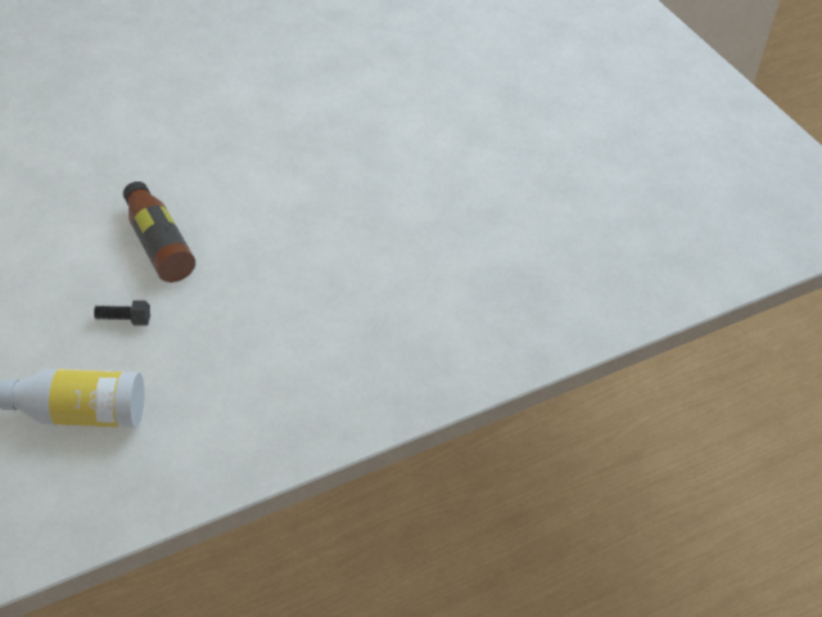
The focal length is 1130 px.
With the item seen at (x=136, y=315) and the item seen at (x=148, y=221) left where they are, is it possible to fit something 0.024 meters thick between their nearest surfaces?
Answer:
Yes
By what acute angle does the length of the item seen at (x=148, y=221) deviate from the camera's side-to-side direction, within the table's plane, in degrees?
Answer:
62 deg
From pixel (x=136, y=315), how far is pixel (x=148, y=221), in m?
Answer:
0.120 meters
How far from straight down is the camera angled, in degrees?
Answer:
42 deg
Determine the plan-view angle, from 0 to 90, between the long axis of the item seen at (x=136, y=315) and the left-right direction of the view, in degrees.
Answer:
0 deg
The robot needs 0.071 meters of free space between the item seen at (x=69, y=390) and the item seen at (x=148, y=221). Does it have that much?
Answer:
Yes
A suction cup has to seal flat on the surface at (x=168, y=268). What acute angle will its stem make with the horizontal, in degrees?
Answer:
0 deg
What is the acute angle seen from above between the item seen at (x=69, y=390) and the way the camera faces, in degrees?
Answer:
90 deg
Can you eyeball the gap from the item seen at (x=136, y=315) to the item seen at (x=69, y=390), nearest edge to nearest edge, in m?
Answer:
0.084 meters
